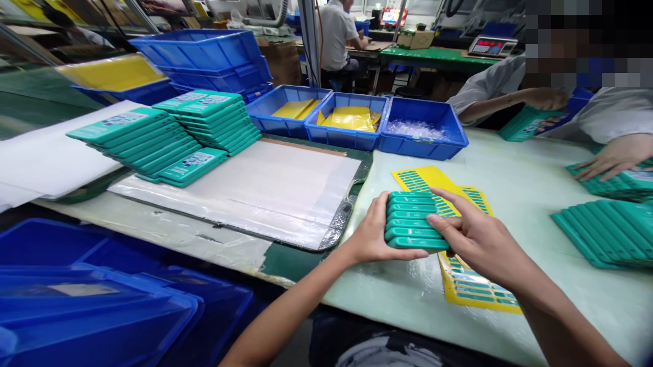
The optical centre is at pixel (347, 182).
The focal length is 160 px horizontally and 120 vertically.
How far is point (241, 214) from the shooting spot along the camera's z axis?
0.35 meters

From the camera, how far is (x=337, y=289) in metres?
0.28

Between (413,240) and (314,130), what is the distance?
19.15 inches

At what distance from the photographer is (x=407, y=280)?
0.29 metres

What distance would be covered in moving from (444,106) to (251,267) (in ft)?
3.00

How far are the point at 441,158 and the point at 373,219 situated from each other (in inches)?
16.47

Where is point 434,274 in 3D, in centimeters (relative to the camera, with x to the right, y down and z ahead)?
(16.1, 22.5, 30.3)

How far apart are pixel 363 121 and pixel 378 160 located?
0.23 meters

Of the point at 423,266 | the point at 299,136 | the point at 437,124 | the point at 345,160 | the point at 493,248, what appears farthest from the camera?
the point at 437,124

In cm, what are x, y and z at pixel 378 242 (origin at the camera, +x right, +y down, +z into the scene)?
(4.5, 11.3, 23.5)

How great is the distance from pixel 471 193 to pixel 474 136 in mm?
404

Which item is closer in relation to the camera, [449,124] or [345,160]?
[345,160]

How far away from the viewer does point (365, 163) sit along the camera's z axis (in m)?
0.49

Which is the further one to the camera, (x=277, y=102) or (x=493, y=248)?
(x=277, y=102)

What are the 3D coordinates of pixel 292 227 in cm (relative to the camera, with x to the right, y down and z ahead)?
(-11.4, 12.2, 33.8)

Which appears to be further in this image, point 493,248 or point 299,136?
point 299,136

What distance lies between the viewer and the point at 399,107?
0.71 meters

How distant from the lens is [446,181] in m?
0.47

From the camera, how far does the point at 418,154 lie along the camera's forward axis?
0.53 meters

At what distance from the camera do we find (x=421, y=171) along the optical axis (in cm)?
49.6

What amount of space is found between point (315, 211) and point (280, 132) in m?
0.44

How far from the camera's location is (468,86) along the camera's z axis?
664 mm

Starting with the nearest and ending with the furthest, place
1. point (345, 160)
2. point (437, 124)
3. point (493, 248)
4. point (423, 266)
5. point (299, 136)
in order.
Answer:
point (493, 248) < point (423, 266) < point (345, 160) < point (299, 136) < point (437, 124)
